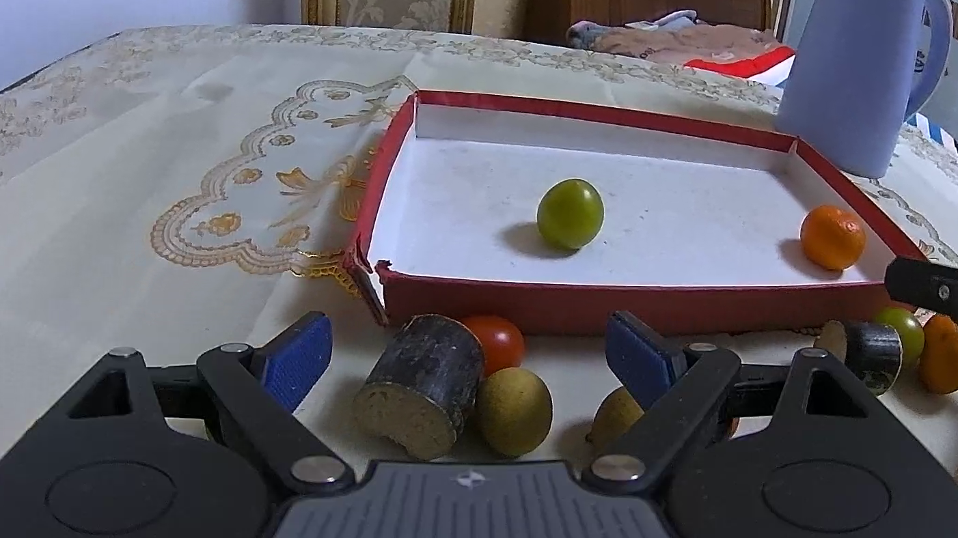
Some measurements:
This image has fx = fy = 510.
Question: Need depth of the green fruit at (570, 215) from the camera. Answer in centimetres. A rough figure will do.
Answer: Roughly 24 cm from the viewpoint.

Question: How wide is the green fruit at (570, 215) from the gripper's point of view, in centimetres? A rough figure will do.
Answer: roughly 4 cm

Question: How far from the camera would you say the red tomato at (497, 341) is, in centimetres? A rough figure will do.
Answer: 17 cm.

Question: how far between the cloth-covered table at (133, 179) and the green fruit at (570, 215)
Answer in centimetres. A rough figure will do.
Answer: About 26 cm apart.

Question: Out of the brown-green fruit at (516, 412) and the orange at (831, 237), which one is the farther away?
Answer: The orange is deeper.

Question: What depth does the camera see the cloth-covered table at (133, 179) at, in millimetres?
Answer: The depth is 271 mm.

